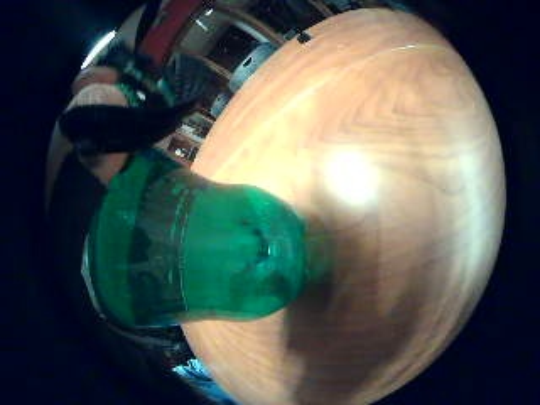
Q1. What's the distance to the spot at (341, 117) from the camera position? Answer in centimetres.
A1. ~7.1 cm

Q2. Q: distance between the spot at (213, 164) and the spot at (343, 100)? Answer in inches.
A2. ~12.1 in

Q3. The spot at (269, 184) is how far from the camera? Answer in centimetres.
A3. ~10.9 cm

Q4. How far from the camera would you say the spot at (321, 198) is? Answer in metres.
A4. ~0.070 m

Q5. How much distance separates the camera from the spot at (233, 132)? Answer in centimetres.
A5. ~24.8 cm

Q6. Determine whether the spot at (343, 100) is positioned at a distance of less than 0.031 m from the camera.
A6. no

